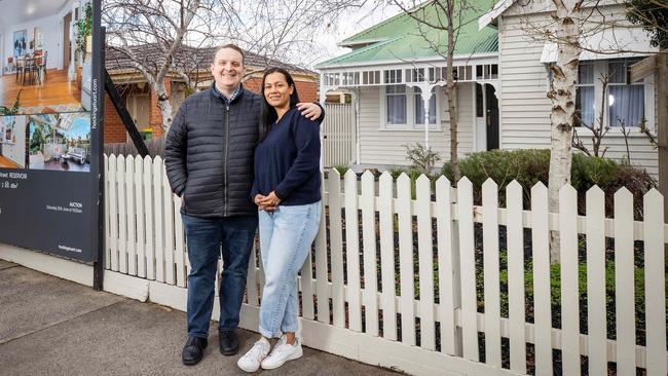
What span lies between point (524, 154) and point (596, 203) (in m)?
8.04

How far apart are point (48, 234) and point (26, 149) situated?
100cm

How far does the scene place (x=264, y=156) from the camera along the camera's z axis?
11.3 feet

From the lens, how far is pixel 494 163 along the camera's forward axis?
10.4 metres

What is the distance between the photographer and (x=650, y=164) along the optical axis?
11.6m

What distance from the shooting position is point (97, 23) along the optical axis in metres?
5.05

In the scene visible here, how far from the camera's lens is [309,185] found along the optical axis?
345 cm

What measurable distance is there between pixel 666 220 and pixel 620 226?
2.55 metres

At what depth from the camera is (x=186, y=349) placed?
3.75m

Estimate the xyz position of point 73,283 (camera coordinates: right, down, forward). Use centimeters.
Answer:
(-263, 96, 567)

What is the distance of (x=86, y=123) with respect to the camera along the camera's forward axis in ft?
16.9

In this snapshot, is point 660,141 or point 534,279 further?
point 660,141

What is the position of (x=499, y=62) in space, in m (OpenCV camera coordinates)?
(3.86, -2.93, 13.05)

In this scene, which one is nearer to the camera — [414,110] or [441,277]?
[441,277]

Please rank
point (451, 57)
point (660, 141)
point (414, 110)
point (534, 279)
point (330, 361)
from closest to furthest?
1. point (534, 279)
2. point (330, 361)
3. point (660, 141)
4. point (451, 57)
5. point (414, 110)

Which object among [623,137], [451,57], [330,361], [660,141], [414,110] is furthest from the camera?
[414,110]

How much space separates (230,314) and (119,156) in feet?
7.04

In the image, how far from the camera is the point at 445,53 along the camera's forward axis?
1424 centimetres

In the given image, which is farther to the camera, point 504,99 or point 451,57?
point 504,99

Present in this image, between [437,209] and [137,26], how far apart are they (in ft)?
24.0

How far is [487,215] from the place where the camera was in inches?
127

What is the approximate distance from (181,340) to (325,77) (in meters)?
13.4

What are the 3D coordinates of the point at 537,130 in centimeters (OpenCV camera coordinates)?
(461, -129, 1268)
